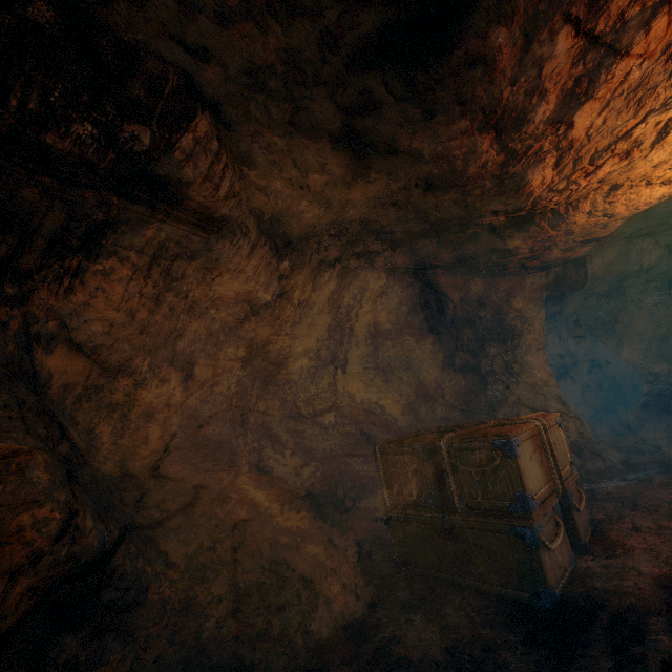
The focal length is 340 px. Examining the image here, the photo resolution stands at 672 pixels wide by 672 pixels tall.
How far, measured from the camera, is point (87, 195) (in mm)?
2754

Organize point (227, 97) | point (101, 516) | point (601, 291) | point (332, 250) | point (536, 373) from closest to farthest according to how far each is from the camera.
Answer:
1. point (101, 516)
2. point (227, 97)
3. point (332, 250)
4. point (536, 373)
5. point (601, 291)

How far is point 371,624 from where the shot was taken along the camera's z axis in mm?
3600

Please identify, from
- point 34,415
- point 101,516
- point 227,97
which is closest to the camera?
point 34,415

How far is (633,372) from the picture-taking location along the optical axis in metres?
17.4

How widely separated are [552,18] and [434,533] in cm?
537

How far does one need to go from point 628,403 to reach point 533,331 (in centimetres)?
1299

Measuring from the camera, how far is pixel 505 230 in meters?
6.16

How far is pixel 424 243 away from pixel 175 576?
6219 millimetres

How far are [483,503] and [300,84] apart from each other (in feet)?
15.8

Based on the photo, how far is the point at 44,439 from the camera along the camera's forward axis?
2.47 metres

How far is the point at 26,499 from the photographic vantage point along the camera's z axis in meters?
2.07

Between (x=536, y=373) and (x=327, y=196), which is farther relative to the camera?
(x=536, y=373)

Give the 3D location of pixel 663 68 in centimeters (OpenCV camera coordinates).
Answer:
(306, -250, 314)

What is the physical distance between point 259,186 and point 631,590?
600 centimetres

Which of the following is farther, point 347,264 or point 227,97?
point 347,264

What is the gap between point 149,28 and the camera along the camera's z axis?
2402mm

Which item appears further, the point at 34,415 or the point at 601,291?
the point at 601,291

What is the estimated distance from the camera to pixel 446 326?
8.72m

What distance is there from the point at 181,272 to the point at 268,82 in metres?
2.23

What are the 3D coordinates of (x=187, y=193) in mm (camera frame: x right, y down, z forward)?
(-1445, -1384, 3268)

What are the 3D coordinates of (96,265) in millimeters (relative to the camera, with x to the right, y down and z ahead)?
(-2286, -675, 3201)

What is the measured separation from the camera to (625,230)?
6820mm
